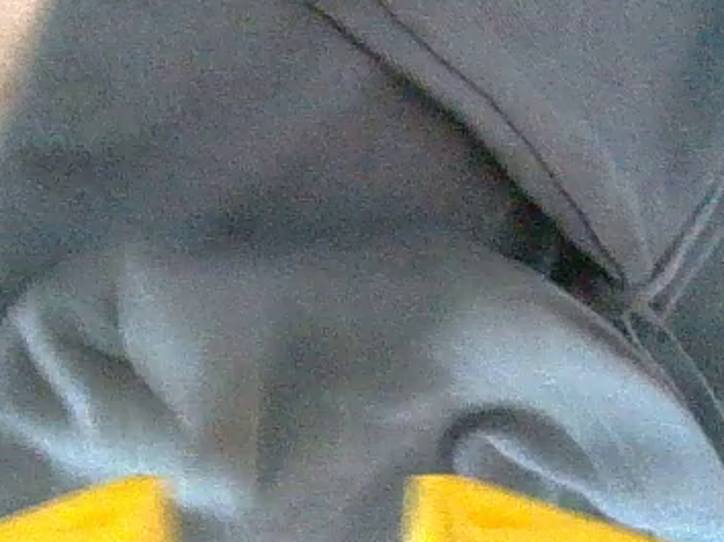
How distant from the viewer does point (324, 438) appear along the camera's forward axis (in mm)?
135

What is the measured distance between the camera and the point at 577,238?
17.1 cm

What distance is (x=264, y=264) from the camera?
0.436 feet

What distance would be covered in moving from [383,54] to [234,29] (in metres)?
0.028

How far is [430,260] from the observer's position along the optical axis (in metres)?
0.146

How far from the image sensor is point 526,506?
3.34 inches

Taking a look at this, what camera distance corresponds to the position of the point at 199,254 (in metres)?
0.130

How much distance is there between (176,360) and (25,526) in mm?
47

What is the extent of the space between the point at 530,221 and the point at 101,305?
0.092m

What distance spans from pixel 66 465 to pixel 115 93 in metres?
0.059

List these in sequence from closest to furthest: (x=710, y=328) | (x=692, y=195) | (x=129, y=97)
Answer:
(x=129, y=97) < (x=692, y=195) < (x=710, y=328)

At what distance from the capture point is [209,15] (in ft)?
0.391

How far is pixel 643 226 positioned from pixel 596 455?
5.0cm

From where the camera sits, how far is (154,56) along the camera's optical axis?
117mm

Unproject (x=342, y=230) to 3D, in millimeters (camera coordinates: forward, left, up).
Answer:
(149, 4, 8)

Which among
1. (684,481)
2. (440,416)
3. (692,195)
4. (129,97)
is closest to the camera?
(129,97)

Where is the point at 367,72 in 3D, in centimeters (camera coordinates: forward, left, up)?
(13.9, -0.1, 3.5)

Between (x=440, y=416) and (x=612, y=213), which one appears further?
(x=612, y=213)

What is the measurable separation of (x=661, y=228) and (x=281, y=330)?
0.095 meters

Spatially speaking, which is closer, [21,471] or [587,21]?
[21,471]

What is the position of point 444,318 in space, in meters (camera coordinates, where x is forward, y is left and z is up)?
(0.141, -0.014, -0.008)

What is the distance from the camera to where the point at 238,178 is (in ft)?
0.441

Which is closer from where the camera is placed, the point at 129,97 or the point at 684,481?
the point at 129,97
